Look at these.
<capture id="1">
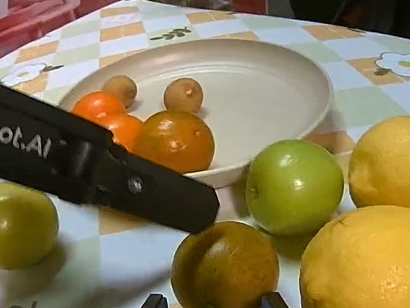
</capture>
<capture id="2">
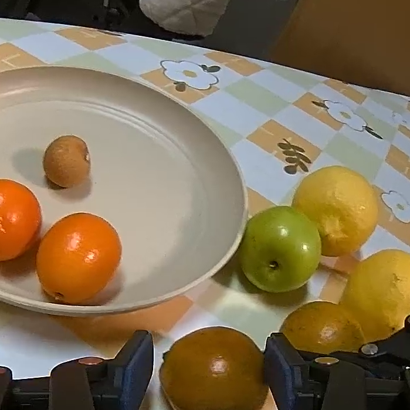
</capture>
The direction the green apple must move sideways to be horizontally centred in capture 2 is left.
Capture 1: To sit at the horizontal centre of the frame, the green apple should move left.
